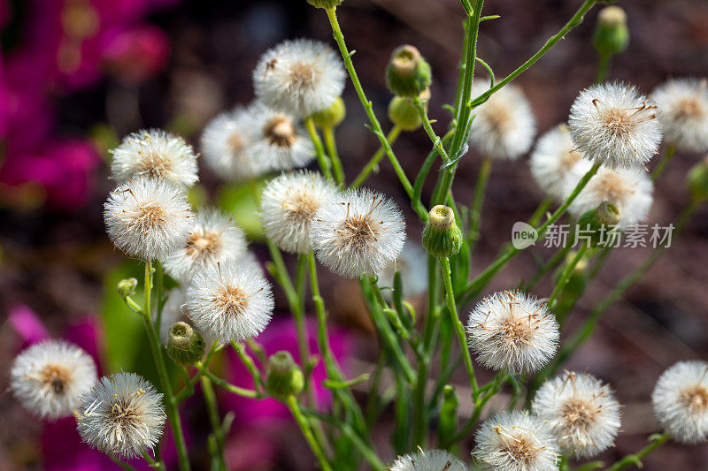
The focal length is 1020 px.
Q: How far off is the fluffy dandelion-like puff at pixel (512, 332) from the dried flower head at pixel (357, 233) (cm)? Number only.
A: 3.5
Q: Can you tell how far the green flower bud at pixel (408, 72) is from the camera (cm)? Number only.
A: 20.1
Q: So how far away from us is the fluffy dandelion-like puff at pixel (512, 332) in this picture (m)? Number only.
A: 0.195
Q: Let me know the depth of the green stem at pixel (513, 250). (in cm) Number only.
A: 21.4
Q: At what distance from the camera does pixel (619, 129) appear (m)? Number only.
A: 0.204
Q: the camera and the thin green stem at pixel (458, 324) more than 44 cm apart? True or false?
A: false
